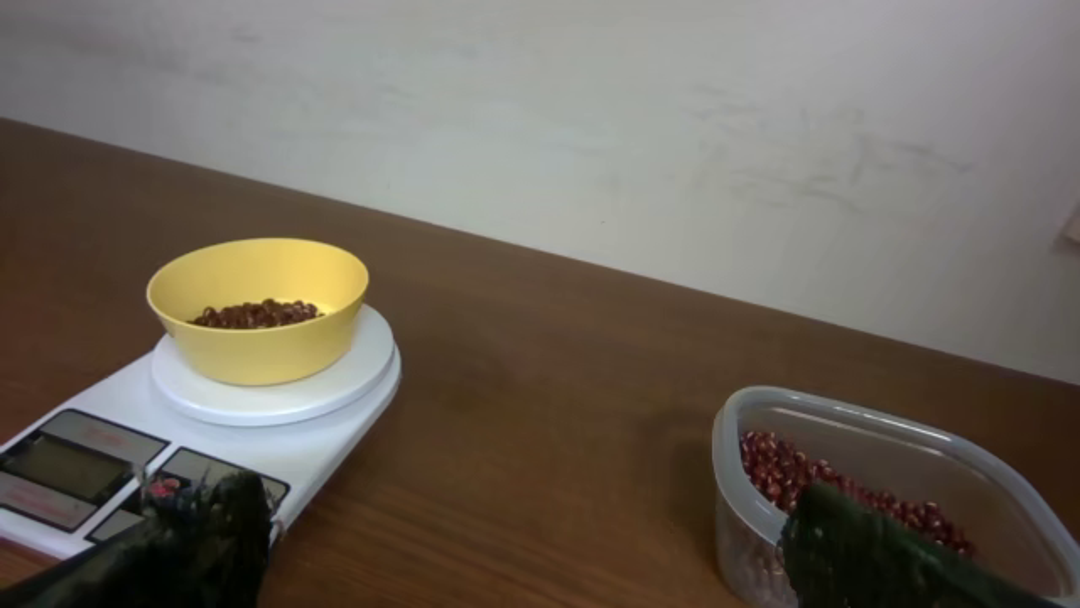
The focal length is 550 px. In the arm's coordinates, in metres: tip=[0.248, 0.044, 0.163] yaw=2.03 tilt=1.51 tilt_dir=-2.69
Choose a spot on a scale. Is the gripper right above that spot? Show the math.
Scale: pixel (181, 428)
Where the gripper would land: below the picture
Gap right in the picture ~ -0.175 m
Gap up in the picture ~ 0.161 m
Picture right, in the arm's axes = (cos(yaw), sin(yaw)) = (cos(2.03), sin(2.03)) = (-0.443, 0.896)
Picture up, in the arm's axes = (-sin(yaw), cos(yaw)) = (-0.896, -0.443)
Move = gap right * picture right + gap up * picture up = -0.175 * (-0.443, 0.896) + 0.161 * (-0.896, -0.443) = (-0.067, -0.228) m
Target = tip + move = (0.248, 0.044) + (-0.067, -0.228) = (0.181, -0.184) m
Distance to move = sqrt((-0.067)**2 + (-0.228)**2) = 0.238 m
Lined up (within 0.02 m)? 0.238 >= 0.02, so no
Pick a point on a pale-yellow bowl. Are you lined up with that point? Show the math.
Pale-yellow bowl: pixel (282, 269)
Where the gripper would land: below the picture
Gap right in the picture ~ -0.163 m
Gap up in the picture ~ 0.276 m
Picture right, in the arm's axes = (cos(yaw), sin(yaw)) = (cos(2.03), sin(2.03)) = (-0.443, 0.896)
Picture up, in the arm's axes = (-sin(yaw), cos(yaw)) = (-0.896, -0.443)
Move = gap right * picture right + gap up * picture up = -0.163 * (-0.443, 0.896) + 0.276 * (-0.896, -0.443) = (-0.175, -0.268) m
Target = tip + move = (0.248, 0.044) + (-0.175, -0.268) = (0.073, -0.224) m
Distance to move = sqrt((-0.175)**2 + (-0.268)**2) = 0.320 m
Lined up (within 0.02 m)? 0.320 >= 0.02, so no
